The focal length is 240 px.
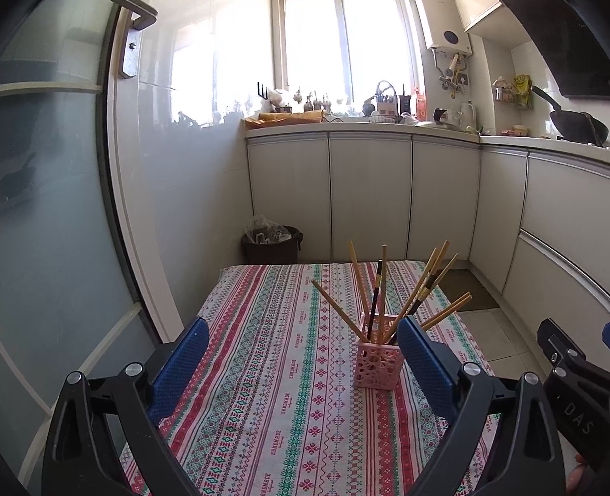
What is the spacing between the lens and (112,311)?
0.927ft

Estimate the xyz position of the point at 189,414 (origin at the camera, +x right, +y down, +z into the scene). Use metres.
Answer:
(-0.178, 0.255, 0.279)

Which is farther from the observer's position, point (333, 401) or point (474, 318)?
point (474, 318)

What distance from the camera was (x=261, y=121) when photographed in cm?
105.0

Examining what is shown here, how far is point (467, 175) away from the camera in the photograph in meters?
1.004

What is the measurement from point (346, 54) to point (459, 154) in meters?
1.167

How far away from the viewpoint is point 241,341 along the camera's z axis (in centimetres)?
44.6

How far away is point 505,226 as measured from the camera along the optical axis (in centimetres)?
81.1

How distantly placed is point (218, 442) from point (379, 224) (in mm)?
1129

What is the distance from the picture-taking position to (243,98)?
1.022m

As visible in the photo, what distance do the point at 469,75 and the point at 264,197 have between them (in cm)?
172.7

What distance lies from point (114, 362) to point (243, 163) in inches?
40.23

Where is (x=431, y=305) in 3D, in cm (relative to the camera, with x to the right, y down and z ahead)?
(29.9, 13.3, 50.8)

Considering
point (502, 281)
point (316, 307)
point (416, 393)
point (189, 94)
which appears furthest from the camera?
point (502, 281)

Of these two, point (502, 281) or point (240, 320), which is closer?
point (240, 320)

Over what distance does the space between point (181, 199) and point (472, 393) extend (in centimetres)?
73.6

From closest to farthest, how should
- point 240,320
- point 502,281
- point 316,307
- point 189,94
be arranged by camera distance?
1. point 240,320
2. point 316,307
3. point 189,94
4. point 502,281

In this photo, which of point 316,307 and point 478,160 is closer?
point 316,307

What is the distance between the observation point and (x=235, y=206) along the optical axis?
1.021 meters

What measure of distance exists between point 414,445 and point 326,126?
114.6 centimetres

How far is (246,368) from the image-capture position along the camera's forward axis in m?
0.380

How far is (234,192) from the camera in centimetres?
101.2

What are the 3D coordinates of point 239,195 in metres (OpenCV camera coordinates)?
(-0.298, -0.237, 1.062)
